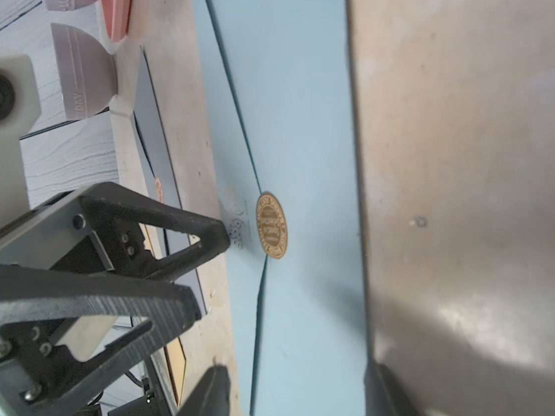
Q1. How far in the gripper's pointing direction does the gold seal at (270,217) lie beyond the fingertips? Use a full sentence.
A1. Measured along the approach axis, the fingertips are short of the gold seal at (270,217) by 5.0 cm.

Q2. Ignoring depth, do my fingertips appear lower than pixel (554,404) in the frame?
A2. No.

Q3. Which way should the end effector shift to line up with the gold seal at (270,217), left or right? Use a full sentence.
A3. To grasp the gold seal at (270,217), the jaws have to slide left.

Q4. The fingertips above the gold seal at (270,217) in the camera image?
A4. No.

